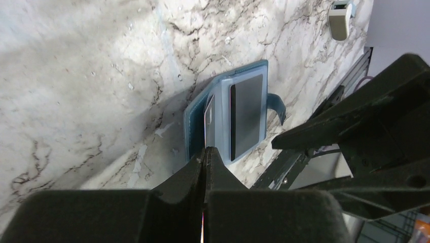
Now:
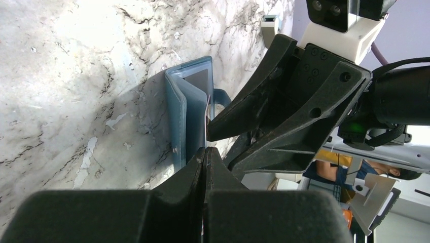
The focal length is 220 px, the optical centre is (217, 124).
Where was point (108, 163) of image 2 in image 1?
[157, 167]
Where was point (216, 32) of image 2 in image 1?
[272, 30]
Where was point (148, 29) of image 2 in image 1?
[197, 39]
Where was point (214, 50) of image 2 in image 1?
[269, 50]
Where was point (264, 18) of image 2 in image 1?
[334, 6]
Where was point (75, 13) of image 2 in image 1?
[128, 35]
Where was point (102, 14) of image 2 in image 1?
[152, 32]
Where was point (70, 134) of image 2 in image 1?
[123, 144]
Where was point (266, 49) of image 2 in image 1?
[334, 41]
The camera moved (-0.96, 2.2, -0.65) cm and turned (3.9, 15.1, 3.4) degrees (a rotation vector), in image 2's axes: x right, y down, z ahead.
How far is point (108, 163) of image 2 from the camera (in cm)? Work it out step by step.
In image 1: (157, 167)
Lens distortion: small
Without the rotation = (157, 167) rotated by (-3.9, -15.1, -3.4) degrees = (90, 195)
Shift in y = 195 - 163 = 32 px
Pixels from centre = 195 - 124 = 71 px
Depth = (focal length × move down - pixels from centre × move ahead) / shift = (220 × 2.2 - 71 × (-0.65)) / 32 = (484 - (-46.15)) / 32 = 530.15 / 32 = 16.6 cm
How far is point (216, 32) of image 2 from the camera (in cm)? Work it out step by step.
In image 1: (272, 30)
Lens distortion: small
Without the rotation = (272, 30) rotated by (-3.9, -15.1, -3.4) degrees = (207, 48)
Shift in y = 48 - 32 = 16 px
Pixels from centre = 48 - 124 = -76 px
Depth = (focal length × move down - pixels from centre × move ahead) / shift = (220 × 2.2 - (-76) × (-0.65)) / 16 = (484 - 49.4) / 16 = 434.6 / 16 = 27.2 cm
